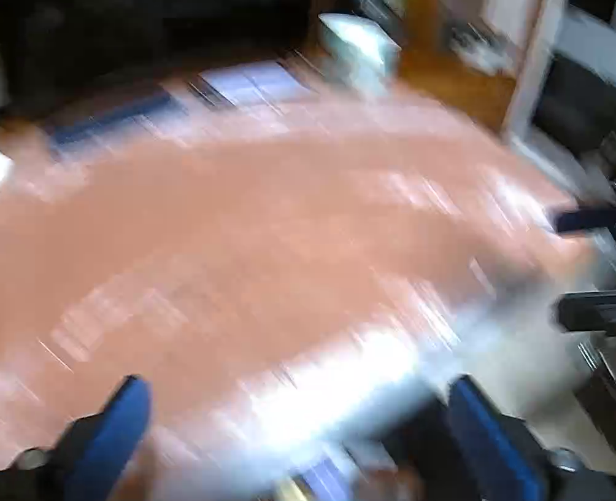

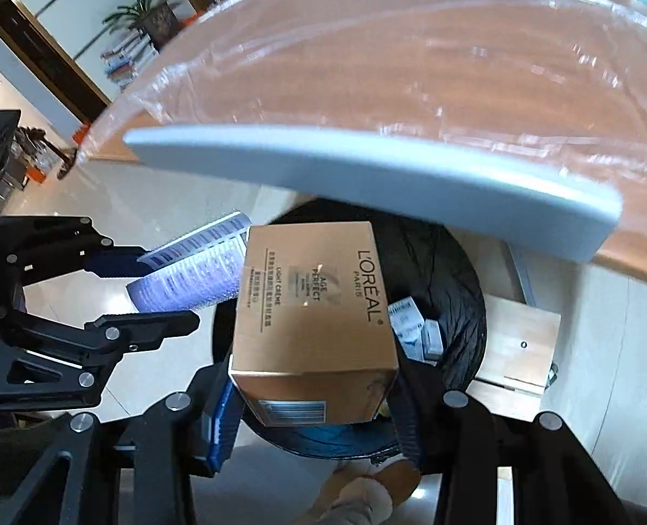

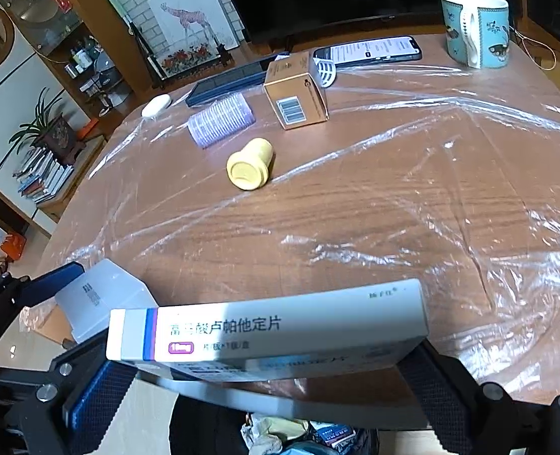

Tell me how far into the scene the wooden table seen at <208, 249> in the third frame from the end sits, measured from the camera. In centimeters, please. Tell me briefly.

Roughly 27.0 centimeters from the viewpoint.

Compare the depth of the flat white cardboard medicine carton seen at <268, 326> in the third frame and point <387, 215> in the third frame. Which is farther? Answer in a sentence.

My answer is point <387, 215> in the third frame.

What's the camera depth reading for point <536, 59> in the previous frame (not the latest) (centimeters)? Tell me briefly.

13.6 centimeters from the camera.

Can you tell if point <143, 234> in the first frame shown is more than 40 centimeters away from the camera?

no

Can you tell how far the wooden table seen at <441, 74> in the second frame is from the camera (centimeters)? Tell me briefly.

Looks like 15.2 centimeters.

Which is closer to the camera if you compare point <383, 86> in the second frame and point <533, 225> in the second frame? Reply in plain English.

Point <533, 225> in the second frame, by the look of it.

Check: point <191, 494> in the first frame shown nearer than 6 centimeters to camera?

no

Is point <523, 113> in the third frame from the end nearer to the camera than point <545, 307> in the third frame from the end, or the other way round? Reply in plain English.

Looks like point <545, 307> in the third frame from the end.

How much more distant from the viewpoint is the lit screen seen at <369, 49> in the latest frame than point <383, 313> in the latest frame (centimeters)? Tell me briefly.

Around 27.7 centimeters, I think.

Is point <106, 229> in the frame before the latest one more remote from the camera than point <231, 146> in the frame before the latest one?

yes

